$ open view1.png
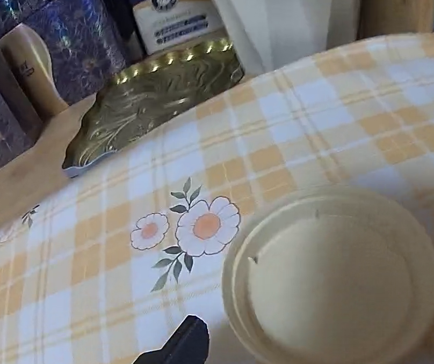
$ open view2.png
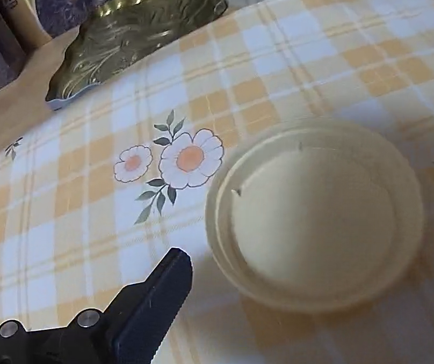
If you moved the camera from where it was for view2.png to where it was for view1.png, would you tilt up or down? up
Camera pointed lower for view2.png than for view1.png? yes
